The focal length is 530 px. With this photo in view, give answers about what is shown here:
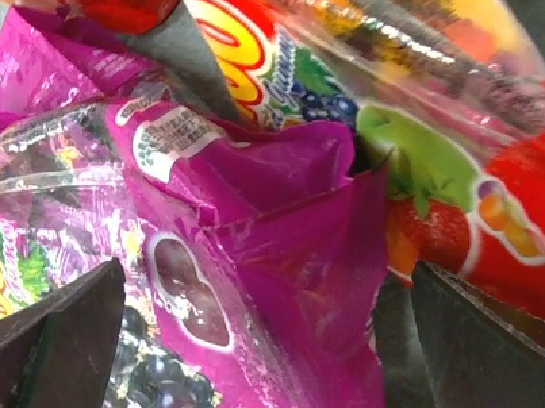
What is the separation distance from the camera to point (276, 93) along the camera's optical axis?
5.56 inches

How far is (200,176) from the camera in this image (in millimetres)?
120

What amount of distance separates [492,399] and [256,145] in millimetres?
82

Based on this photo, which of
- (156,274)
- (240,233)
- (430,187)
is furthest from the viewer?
(156,274)

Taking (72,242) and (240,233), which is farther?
(72,242)

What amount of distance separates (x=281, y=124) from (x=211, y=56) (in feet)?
0.378

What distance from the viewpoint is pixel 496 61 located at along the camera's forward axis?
0.099 m

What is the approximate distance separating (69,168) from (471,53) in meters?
0.104

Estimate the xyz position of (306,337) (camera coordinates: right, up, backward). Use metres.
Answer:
(0.008, -0.033, -0.132)

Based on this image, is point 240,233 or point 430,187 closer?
point 240,233

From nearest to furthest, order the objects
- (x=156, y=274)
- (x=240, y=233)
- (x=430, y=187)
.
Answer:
(x=240, y=233)
(x=430, y=187)
(x=156, y=274)

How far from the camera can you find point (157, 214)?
0.443 ft

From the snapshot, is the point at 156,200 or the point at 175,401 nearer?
the point at 156,200

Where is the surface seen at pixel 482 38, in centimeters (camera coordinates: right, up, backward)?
(4.1, 3.2, -10.2)

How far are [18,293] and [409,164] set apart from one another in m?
0.136

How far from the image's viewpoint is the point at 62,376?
106 mm

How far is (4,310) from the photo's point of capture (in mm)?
188

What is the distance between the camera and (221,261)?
0.368 feet

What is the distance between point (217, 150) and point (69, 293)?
0.048 meters

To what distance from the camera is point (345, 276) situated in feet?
0.452

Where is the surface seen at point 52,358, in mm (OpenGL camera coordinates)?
(-42, -30, -101)

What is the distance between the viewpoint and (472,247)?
0.130 m

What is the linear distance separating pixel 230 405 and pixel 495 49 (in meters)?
0.119
